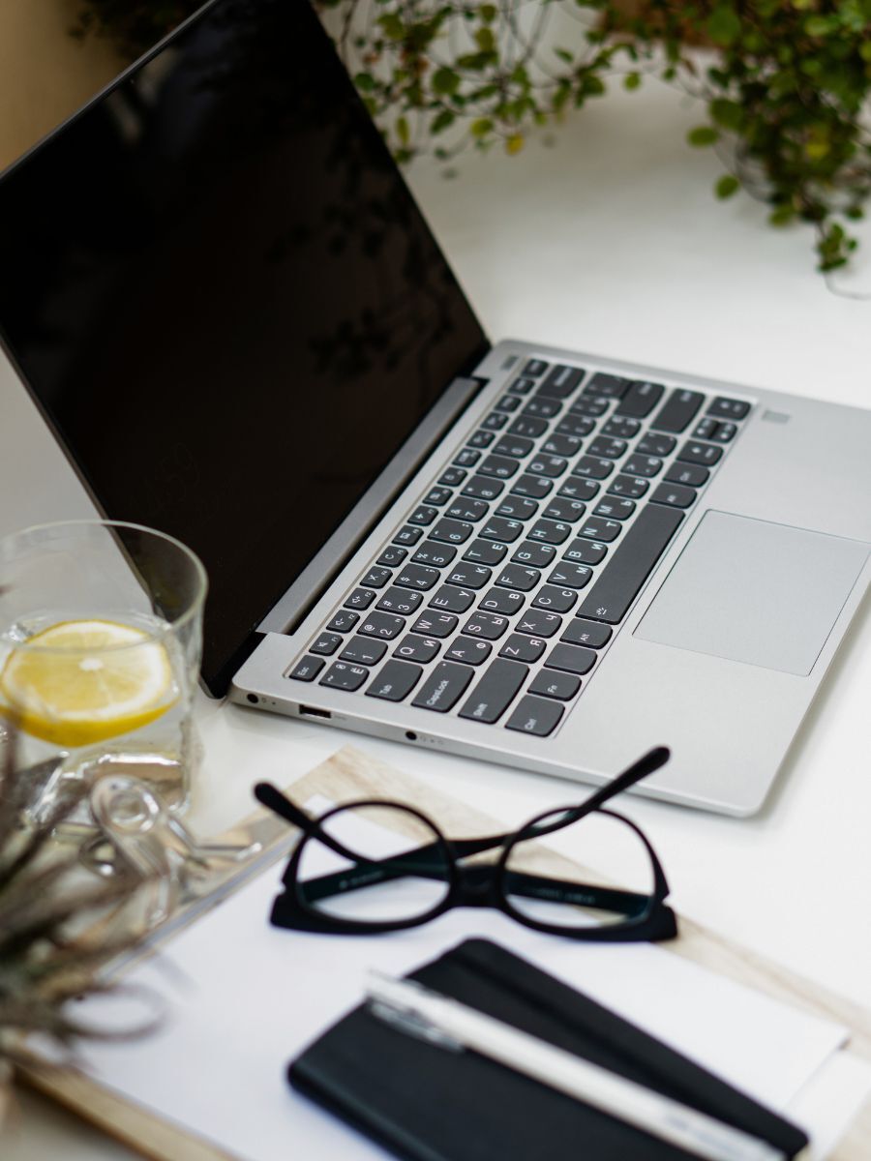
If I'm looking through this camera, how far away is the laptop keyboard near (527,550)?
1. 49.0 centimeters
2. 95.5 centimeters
2. 95.5 centimeters

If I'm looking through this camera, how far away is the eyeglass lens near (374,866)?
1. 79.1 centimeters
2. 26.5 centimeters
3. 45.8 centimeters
1. 79.1 centimeters

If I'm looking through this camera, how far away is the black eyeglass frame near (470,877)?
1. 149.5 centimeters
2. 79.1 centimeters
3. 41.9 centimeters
2. 79.1 centimeters

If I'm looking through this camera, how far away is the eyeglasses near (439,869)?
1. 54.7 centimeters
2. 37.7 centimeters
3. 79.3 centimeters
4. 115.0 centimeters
3. 79.3 centimeters

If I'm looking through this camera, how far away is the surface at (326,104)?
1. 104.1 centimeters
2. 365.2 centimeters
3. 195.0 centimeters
1. 104.1 centimeters

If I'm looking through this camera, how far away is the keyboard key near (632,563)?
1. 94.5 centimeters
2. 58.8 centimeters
1. 94.5 centimeters

